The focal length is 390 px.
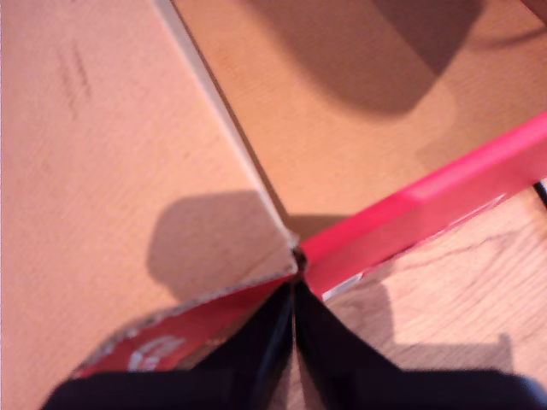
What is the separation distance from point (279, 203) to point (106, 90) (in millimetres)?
110

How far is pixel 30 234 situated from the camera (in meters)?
0.16

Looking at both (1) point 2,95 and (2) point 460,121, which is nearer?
(1) point 2,95

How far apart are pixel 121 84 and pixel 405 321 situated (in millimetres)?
172

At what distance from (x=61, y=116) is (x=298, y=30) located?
0.17 metres

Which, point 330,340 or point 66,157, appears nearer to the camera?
point 330,340

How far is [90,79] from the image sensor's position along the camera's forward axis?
142 millimetres

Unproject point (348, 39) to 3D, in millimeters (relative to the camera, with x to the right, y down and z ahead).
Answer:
(43, -114, 255)

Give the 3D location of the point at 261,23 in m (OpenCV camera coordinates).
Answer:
(-0.015, -0.131, 0.266)

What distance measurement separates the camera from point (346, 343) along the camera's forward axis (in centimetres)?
8.9

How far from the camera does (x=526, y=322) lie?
0.20 m

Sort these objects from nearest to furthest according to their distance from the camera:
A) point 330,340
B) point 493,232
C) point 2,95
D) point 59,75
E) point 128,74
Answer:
1. point 330,340
2. point 128,74
3. point 59,75
4. point 2,95
5. point 493,232

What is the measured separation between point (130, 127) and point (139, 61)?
0.87 inches

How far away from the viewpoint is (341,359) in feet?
0.27

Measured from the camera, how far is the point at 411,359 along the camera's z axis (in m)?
0.20

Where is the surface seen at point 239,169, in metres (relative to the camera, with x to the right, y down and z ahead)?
(-0.012, -0.012, 0.106)

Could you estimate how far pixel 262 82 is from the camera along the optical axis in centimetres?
24.6

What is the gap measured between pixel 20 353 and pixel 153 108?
0.391 feet

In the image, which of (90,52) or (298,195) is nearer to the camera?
(90,52)

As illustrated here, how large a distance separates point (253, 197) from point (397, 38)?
201 mm

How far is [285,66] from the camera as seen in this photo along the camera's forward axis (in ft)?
0.82

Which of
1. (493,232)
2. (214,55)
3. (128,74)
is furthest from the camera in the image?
(214,55)

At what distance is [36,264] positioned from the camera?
0.16m
